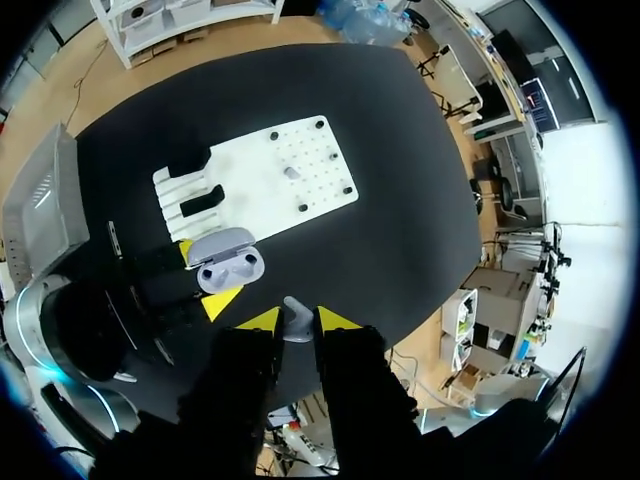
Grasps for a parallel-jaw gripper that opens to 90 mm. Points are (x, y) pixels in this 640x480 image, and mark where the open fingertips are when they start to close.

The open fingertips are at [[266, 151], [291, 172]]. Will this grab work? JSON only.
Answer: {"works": false, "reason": "finger_hits_object"}

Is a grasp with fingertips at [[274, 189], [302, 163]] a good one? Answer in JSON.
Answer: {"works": true}

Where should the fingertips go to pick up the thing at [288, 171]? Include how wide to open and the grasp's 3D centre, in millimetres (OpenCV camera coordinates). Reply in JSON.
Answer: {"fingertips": [[280, 183], [297, 169]], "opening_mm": 34, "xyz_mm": [-26, -83, 301]}

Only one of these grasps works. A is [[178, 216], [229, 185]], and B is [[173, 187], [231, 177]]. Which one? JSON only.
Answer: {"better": "A", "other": "slips"}

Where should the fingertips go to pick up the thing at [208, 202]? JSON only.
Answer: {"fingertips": [[178, 213], [231, 191]]}

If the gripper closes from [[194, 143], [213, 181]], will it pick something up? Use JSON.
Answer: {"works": true}

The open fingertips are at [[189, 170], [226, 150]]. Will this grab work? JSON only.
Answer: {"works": false, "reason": "finger_hits_object"}

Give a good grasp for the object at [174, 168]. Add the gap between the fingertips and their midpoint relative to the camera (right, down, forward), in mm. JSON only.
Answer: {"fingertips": [[189, 153], [196, 180]], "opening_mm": 46, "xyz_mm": [-164, -96, 261]}

